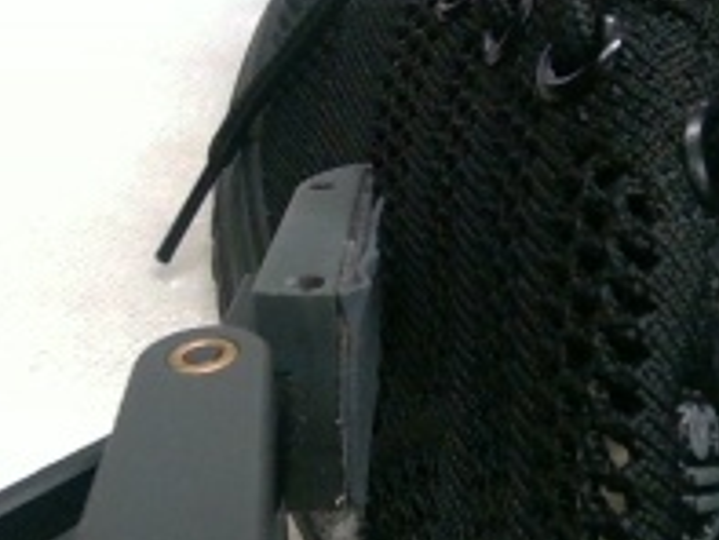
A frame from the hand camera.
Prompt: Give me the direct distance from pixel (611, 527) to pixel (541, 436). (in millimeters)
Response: 12 mm.

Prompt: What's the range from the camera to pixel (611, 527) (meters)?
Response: 0.077 m.

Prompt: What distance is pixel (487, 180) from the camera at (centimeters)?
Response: 9.5 cm.

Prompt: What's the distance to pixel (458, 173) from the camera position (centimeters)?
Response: 9.9 cm.

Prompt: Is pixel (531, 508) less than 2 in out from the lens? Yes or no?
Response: No.

